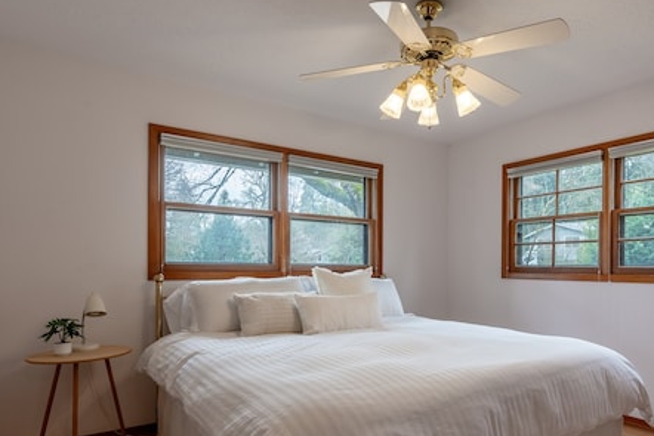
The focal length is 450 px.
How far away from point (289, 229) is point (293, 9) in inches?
73.3

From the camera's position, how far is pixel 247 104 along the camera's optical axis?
12.2 feet

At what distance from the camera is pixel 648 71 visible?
9.71 feet

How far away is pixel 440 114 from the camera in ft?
13.0

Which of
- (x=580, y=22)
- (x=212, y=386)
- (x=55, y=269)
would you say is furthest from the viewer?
(x=55, y=269)

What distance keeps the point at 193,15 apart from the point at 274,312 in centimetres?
173

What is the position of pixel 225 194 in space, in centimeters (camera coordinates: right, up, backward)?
(-78, 18, -363)

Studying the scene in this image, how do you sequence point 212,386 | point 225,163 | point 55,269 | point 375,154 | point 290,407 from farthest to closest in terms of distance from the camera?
point 375,154 → point 225,163 → point 55,269 → point 212,386 → point 290,407

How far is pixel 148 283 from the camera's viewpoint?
3.22 m

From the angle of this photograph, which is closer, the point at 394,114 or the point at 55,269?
the point at 394,114

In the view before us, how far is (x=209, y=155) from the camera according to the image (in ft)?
11.8

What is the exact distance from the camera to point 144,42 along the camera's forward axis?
2851 millimetres

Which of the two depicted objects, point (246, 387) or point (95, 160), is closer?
point (246, 387)

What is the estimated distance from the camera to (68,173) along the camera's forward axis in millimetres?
3043

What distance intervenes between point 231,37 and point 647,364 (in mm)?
3558

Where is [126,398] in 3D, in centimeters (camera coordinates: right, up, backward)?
(-134, -122, -308)

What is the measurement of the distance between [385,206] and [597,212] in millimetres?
1845

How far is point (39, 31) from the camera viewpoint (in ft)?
9.17

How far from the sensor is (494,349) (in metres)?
2.12

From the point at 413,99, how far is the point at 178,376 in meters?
1.78

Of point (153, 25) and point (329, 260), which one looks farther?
point (329, 260)

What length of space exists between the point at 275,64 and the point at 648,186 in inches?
112

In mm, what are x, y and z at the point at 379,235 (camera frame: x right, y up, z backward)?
(521, -178, -4305)
